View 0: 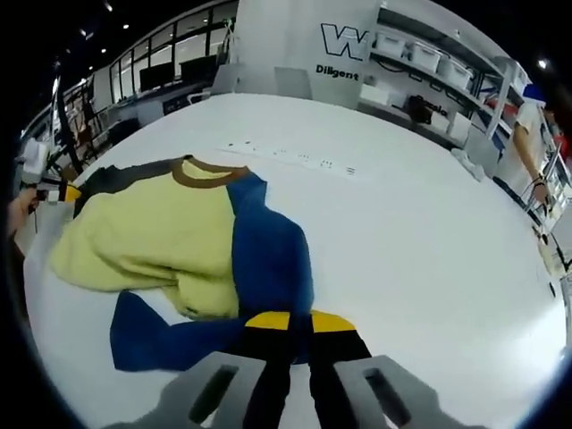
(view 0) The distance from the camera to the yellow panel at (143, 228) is 7 in.
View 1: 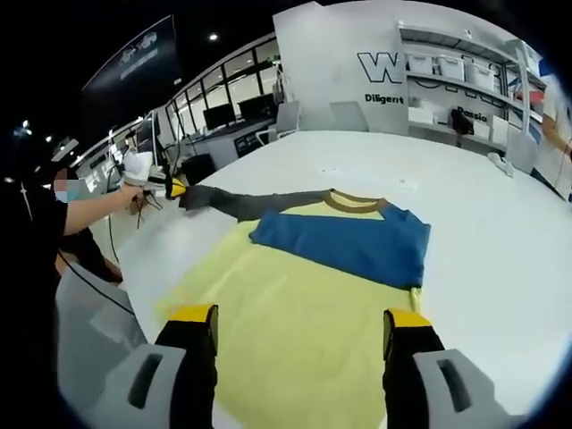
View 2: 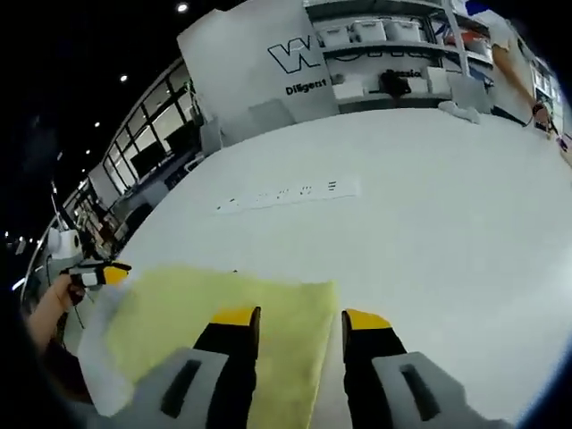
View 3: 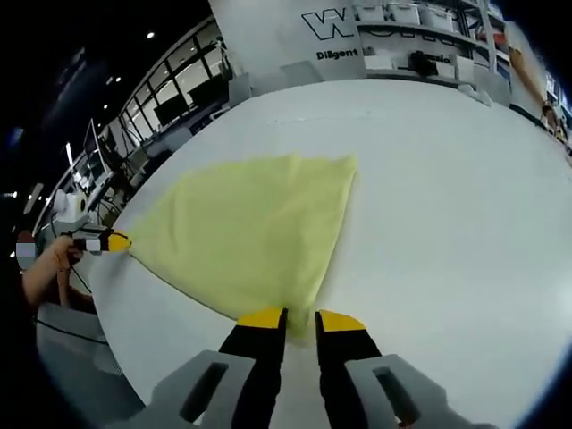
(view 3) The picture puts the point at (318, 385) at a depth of 4 in.
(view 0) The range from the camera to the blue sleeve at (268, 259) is 5 in.
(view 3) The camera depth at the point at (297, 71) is 56 in.
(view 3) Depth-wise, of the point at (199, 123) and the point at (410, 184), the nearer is the point at (410, 184).
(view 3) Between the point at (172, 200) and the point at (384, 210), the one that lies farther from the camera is the point at (172, 200).
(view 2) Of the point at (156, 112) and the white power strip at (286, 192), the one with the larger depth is the point at (156, 112).
